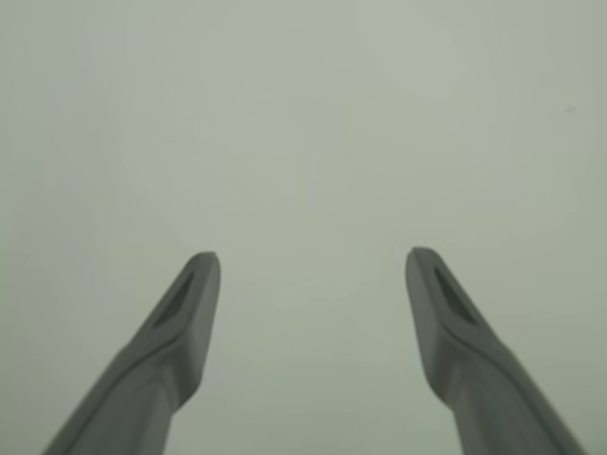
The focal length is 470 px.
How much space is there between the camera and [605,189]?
1.205 feet

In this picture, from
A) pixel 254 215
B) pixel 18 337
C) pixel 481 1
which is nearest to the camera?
pixel 481 1

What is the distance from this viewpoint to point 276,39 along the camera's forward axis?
393 millimetres

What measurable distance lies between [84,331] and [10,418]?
0.589ft

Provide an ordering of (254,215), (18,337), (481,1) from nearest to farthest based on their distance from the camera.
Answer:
(481,1) → (254,215) → (18,337)

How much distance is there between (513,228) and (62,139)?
41.7 centimetres

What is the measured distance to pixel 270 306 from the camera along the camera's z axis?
0.451 metres

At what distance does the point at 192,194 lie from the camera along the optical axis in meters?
0.441

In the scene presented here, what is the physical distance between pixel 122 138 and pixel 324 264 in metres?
0.222

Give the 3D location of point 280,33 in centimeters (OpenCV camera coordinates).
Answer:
(-1.9, -15.8, 39.1)

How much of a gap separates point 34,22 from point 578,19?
45.3cm

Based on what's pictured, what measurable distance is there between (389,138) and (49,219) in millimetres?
348

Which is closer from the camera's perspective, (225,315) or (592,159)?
(592,159)

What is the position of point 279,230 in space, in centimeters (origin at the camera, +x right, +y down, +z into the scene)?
(-2.2, 0.3, 43.1)

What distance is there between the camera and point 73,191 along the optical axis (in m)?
0.465

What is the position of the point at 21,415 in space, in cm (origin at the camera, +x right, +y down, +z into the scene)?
(-34.4, 22.9, 55.2)

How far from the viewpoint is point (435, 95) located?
0.377 m

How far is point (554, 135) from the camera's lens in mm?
366

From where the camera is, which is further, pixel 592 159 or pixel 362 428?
pixel 362 428

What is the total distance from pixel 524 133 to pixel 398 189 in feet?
0.336

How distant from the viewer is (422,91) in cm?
37.9

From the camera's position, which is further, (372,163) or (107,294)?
(107,294)

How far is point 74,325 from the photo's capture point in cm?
50.3
